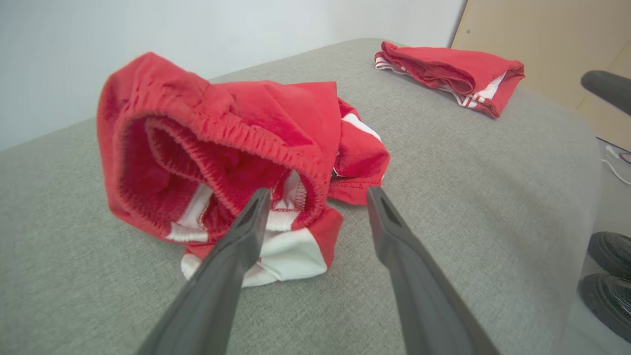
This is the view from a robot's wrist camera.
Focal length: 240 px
Input: Distance of the surface at <572, 204> from the lens? Answer in a sentence.
Output: The depth of the surface at <572, 204> is 22.8 centimetres.
Input: Distance of the surface at <424, 136> from the lens? Answer in a sentence.
Output: The depth of the surface at <424, 136> is 25.8 centimetres.
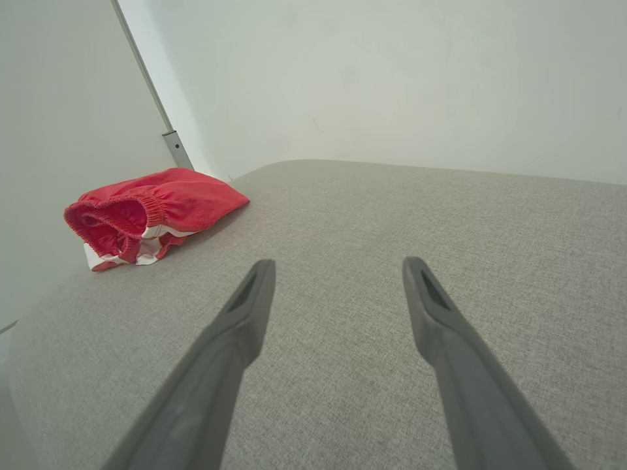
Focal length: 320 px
Input: Distance of the surface at <479, 157> from the lens? Answer in a sentence.
Output: The depth of the surface at <479, 157> is 53.8 centimetres.
Input: Distance of the surface at <101, 173> from the lens? Answer in a sentence.
Output: The depth of the surface at <101, 173> is 98.9 centimetres.
